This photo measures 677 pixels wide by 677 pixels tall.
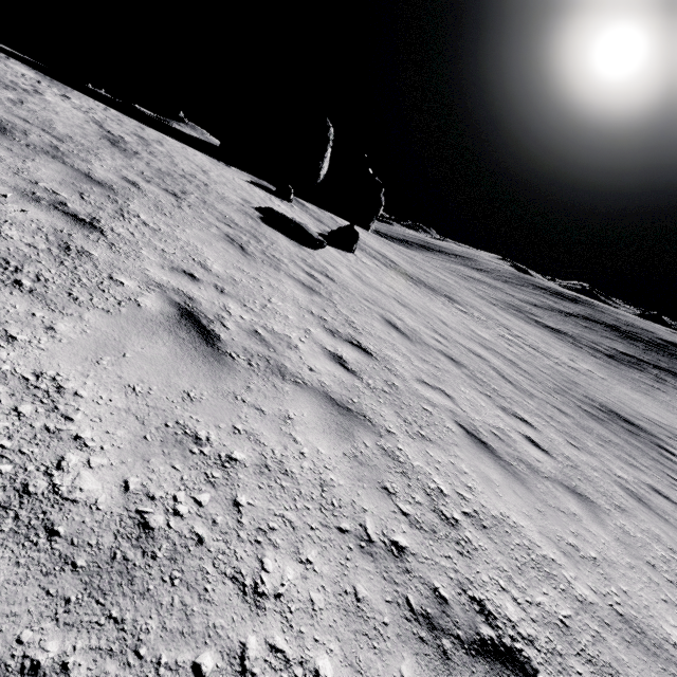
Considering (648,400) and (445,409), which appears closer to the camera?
(445,409)

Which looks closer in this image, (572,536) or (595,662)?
(595,662)

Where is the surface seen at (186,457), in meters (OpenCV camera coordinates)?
(-0.96, 0.75, 2.14)

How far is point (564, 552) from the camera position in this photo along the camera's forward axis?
357 centimetres

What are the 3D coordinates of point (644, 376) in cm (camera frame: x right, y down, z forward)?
(2516, 309, 2781)

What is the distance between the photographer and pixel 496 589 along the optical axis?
2.58 m

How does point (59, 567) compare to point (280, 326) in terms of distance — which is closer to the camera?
point (59, 567)

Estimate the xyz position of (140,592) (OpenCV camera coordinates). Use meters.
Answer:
(-0.85, 1.09, 1.46)

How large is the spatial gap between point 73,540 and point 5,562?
0.21m

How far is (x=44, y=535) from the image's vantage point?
1.45 m

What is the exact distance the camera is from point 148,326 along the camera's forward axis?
3.10 meters

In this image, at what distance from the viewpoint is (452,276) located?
1526 inches

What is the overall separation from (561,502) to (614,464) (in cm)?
467

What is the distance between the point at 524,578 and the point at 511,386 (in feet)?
24.6

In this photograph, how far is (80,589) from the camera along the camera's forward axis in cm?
137

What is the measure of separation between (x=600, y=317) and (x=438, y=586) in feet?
199

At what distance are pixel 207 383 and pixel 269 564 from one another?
1.51m

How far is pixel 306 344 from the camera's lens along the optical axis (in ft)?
15.2

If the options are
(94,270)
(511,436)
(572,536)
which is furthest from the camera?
(511,436)

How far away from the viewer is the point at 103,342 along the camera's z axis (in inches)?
103

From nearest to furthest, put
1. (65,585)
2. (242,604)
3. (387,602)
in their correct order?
(65,585), (242,604), (387,602)

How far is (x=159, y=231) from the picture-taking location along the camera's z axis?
213 inches

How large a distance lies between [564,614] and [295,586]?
2.44m
